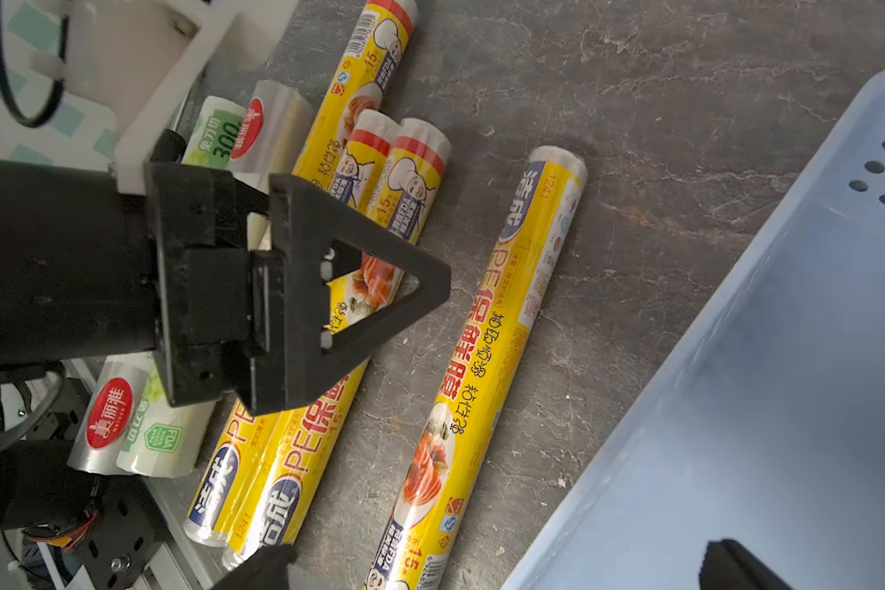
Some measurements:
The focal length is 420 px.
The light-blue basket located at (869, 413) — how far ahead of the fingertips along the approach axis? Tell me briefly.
It's 11.8 cm.

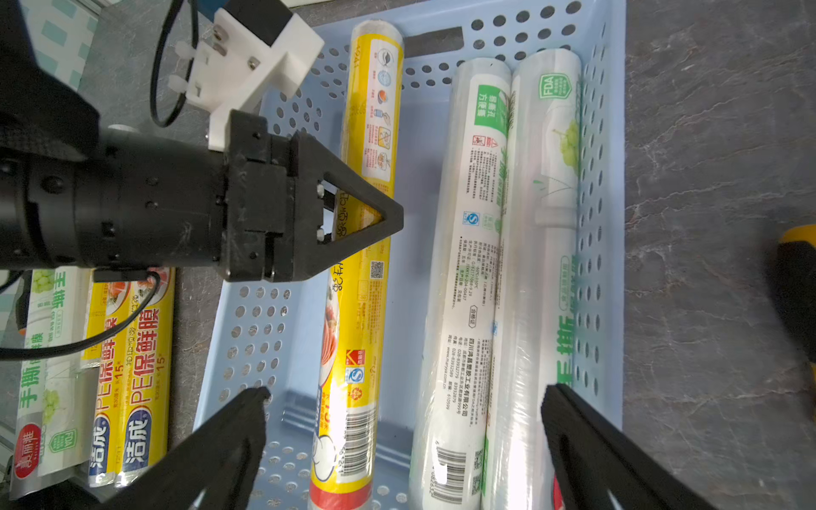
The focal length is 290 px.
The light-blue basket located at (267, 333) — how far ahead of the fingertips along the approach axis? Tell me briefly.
It's 13.1 cm.

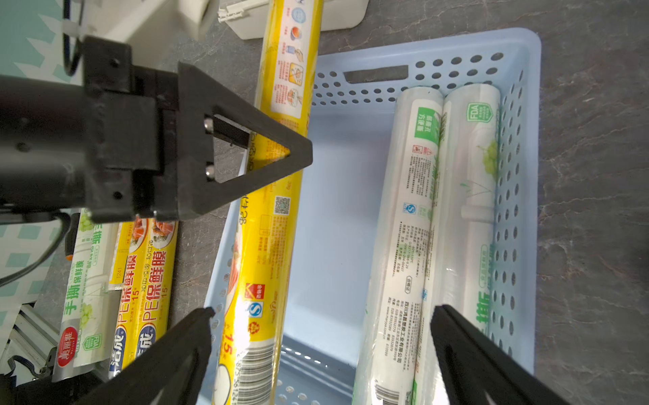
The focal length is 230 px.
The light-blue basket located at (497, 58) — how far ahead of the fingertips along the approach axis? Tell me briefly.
It's 16.0 cm.

